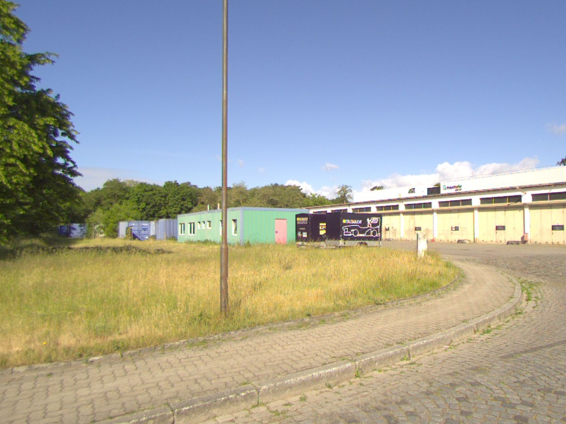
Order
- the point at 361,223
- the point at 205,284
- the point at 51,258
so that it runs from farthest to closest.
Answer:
the point at 361,223, the point at 51,258, the point at 205,284

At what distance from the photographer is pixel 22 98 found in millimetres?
15830

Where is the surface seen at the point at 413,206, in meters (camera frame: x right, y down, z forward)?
(17.11, -0.70, 53.26)

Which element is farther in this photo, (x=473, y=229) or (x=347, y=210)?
(x=347, y=210)

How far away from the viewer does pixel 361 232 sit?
2471cm

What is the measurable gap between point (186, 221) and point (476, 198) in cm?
3128

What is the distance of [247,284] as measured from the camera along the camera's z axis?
7867 millimetres

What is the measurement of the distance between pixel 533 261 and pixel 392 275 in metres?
11.2

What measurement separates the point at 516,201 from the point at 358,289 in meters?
39.6

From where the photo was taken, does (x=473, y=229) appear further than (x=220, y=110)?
Yes

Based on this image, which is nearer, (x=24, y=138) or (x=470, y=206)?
(x=24, y=138)

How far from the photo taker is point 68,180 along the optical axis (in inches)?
640

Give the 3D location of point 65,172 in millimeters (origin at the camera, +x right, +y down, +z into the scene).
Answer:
(-8176, -1437, 16585)

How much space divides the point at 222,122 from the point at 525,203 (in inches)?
1661

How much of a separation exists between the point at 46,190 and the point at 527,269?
17.5 metres

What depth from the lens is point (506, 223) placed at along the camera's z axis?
41949mm

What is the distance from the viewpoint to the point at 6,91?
14.6 metres

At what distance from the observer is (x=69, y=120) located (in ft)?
53.9

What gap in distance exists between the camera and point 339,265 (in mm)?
10663

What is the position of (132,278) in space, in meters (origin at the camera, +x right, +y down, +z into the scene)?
(-3.48, 1.48, 10.04)

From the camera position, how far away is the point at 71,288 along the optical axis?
8781 mm

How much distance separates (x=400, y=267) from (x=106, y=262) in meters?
8.36

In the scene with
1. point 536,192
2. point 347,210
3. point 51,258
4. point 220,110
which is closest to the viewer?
point 220,110
